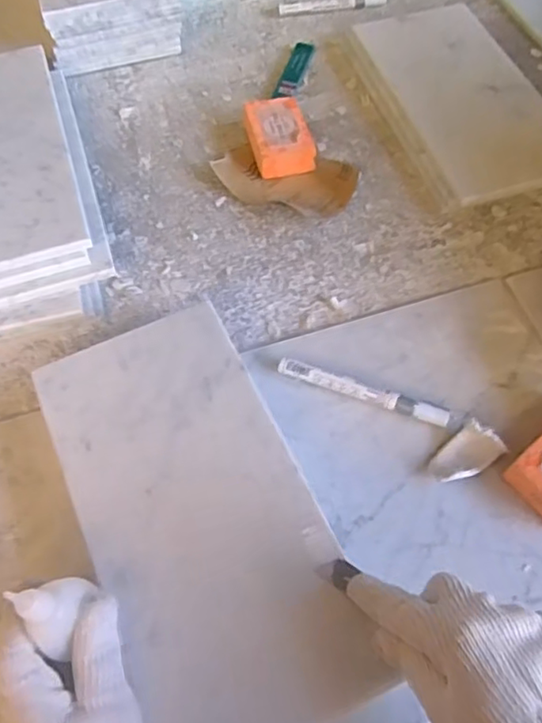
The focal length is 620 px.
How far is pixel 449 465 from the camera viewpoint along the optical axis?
0.476m

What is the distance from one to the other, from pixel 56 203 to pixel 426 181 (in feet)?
1.220

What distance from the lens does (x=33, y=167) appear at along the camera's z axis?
1.945 feet

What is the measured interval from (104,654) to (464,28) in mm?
759

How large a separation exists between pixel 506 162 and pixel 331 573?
1.490 feet

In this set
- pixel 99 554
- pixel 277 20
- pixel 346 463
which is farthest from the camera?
pixel 277 20

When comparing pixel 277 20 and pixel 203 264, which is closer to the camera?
pixel 203 264

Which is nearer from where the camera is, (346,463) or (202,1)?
(346,463)

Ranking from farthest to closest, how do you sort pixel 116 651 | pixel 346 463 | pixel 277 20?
pixel 277 20 → pixel 346 463 → pixel 116 651

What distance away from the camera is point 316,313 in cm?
57.3

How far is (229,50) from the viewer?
2.559 ft

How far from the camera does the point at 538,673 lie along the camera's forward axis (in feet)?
1.017

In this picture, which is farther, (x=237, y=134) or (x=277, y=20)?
(x=277, y=20)

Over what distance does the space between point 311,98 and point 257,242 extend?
0.770 feet

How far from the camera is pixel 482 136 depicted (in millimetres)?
647

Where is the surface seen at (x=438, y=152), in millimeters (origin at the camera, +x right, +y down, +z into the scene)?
(176, -219, 644)

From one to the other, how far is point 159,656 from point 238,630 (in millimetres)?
50

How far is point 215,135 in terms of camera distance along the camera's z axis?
0.698 metres

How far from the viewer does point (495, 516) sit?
1.514 feet

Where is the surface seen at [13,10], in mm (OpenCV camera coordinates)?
(-333, -453, 788)

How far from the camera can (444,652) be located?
12.94 inches

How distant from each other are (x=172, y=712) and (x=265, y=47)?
73.7cm

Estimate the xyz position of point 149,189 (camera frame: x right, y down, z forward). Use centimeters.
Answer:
(-13.1, -18.5, 66.0)
